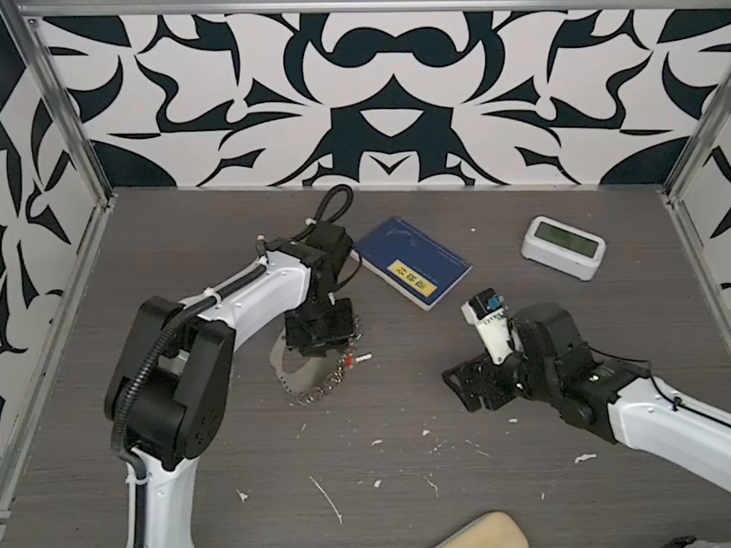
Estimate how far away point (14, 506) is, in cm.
85.6
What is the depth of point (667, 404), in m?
0.574
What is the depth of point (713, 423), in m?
0.533
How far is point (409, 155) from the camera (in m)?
1.215
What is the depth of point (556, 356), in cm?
67.8
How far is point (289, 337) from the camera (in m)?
0.877
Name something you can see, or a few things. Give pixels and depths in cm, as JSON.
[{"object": "white digital clock", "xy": [578, 253], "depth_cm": 107.0}]
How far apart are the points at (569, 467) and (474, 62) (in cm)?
67.9
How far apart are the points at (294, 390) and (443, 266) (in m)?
0.351
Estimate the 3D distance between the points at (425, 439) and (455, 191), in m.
0.542
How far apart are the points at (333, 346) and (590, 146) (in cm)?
68.2
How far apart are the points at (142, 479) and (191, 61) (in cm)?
73.3
